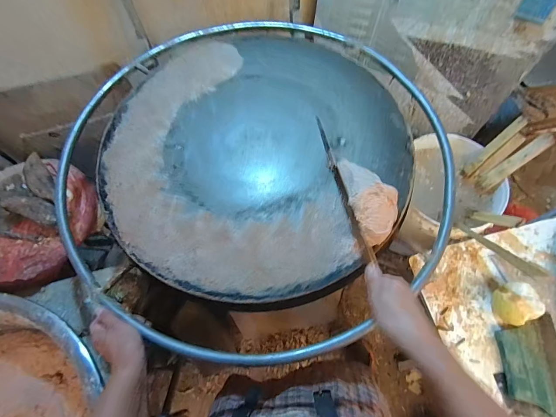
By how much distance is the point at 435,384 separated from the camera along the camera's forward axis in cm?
33.1

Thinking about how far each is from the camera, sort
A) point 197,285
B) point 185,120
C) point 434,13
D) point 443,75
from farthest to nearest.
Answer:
1. point 443,75
2. point 434,13
3. point 185,120
4. point 197,285

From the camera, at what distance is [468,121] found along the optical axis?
2.966ft

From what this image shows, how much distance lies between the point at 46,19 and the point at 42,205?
524mm

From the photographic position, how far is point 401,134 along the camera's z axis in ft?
2.006

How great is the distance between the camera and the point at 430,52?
834mm

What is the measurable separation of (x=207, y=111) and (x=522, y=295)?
0.769 meters

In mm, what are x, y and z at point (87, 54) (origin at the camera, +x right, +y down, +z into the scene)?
(-582, -469, 902)

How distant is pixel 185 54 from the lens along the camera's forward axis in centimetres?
73.8

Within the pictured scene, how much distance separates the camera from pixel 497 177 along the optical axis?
0.776 m

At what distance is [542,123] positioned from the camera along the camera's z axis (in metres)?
1.162

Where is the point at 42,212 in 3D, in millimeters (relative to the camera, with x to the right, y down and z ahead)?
(-539, 10, 678)

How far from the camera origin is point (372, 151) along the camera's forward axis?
0.600 metres

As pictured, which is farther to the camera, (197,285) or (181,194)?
(181,194)

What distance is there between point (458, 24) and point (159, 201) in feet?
2.763

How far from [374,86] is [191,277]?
1.840ft

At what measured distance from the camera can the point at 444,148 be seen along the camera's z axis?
2.079ft

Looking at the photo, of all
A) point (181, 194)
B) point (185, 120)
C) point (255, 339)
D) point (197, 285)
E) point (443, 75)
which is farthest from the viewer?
point (255, 339)

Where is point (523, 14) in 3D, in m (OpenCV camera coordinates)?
(0.560, -0.442, 0.673)

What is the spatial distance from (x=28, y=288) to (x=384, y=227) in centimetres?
81.3

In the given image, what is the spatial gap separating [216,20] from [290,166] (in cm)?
59.3

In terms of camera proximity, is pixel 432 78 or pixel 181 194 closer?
pixel 181 194

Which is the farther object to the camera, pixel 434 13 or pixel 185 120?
pixel 434 13
